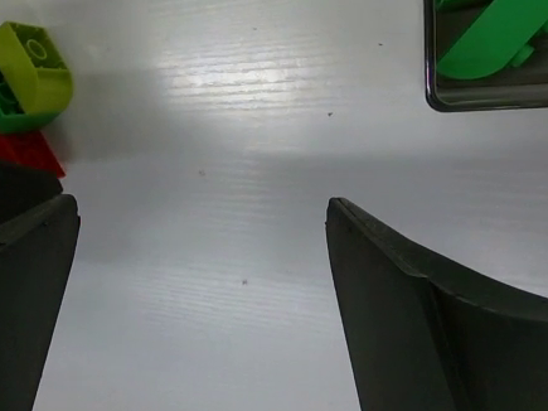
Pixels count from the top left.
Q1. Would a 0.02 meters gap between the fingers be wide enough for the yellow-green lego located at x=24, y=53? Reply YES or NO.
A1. NO

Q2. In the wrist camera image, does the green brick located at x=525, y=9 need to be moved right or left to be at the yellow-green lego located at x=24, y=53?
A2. Left

